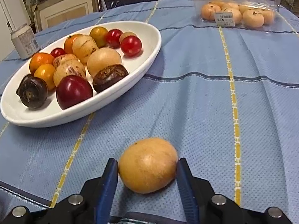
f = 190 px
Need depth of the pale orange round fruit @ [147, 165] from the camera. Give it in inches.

4.3

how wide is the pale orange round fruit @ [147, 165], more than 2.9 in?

no

